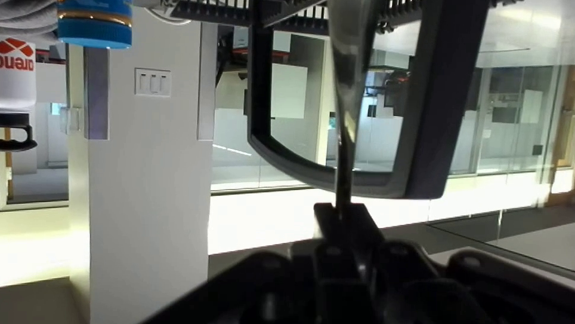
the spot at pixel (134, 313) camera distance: 6 feet
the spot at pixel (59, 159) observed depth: 13 feet
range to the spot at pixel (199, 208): 6 feet
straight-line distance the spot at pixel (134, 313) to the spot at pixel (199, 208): 2 feet
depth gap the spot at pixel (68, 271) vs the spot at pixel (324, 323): 7 feet
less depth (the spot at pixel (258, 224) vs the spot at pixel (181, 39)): the spot at pixel (181, 39)
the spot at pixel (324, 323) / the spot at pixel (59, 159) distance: 14 feet
